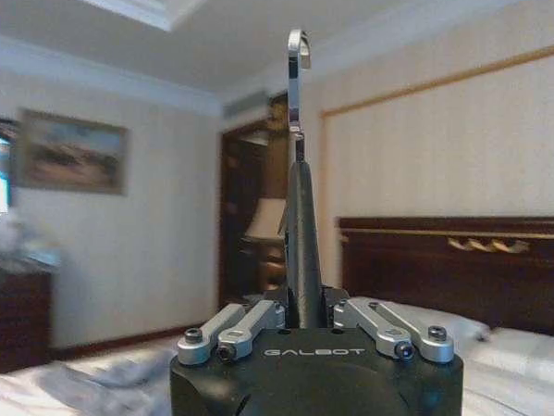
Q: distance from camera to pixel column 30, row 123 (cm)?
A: Its depth is about 290.9 cm.
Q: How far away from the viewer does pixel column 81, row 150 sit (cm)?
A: It's about 314.3 cm away.
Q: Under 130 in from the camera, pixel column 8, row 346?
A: Yes.
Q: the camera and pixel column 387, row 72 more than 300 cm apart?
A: No.
